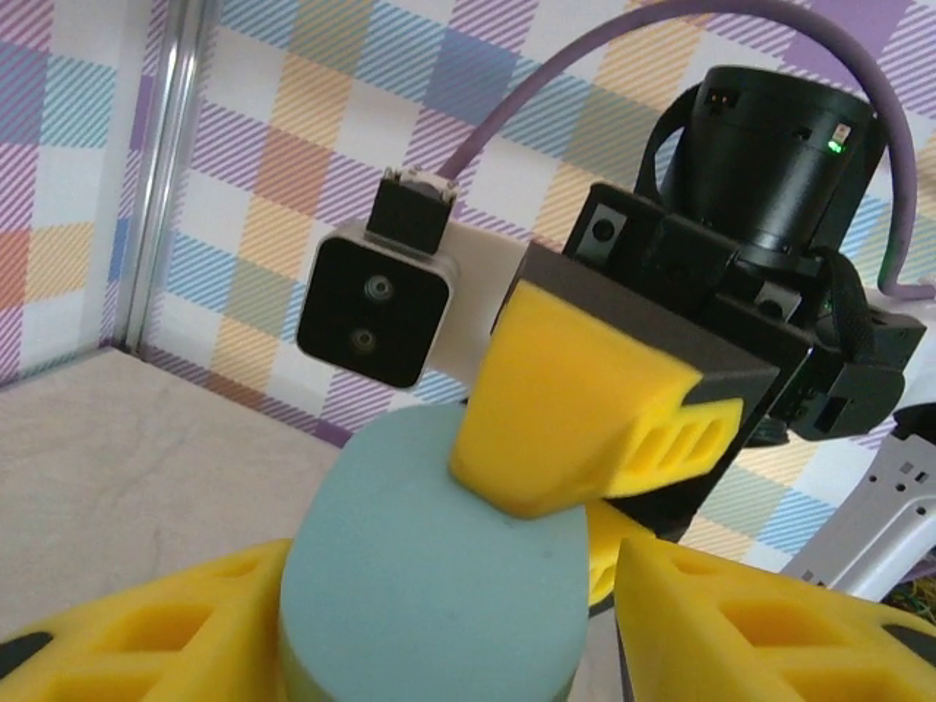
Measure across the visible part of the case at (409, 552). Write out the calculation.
Real span ≈ 4.0 cm
Endpoints: (290, 552), (587, 552)
Span in the image = 587 - 290 = 297 px
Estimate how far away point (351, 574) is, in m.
0.070
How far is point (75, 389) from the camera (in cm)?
65.5
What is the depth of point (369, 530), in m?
0.076
